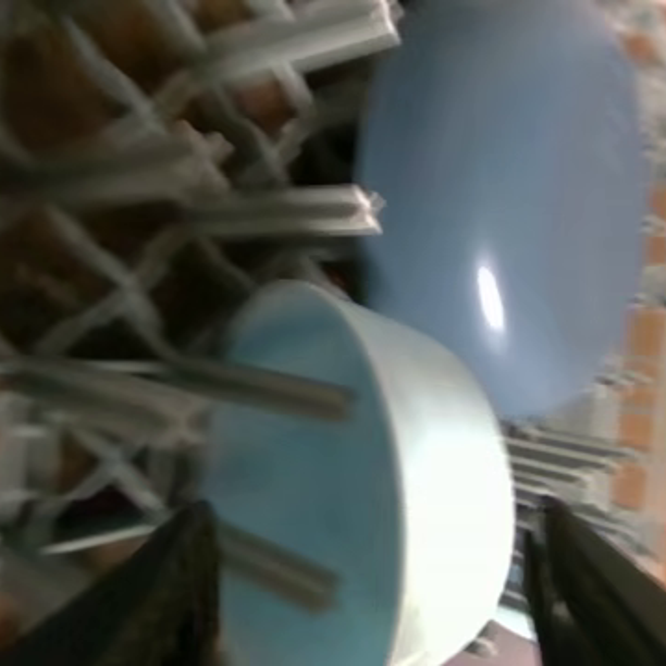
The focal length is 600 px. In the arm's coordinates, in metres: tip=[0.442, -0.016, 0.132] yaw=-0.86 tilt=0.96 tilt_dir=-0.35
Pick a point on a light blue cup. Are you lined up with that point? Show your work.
Light blue cup: pixel (502, 165)
Spot straight below the gripper: (26, 443)
Offset right in the picture ≈ 0.111 m
Offset up in the picture ≈ 0.088 m
Picture right, in the arm's axes = (cos(yaw), sin(yaw)) = (cos(-0.86), sin(-0.86)) = (0.652, -0.758)
Picture up, in the arm's axes = (-sin(yaw), cos(yaw)) = (0.758, 0.652)
Move = offset right × picture right + offset up × picture up = 0.111 × (0.652, -0.758) + 0.088 × (0.758, 0.652) = (0.139, -0.027) m
New position = tip + move = (0.442, -0.016) + (0.139, -0.027) = (0.581, -0.043) m
Length of the move = √(0.139² + (-0.027)²) = 0.142 m
Lined up (within 0.02 m)? 0.142 ≥ 0.02, so no
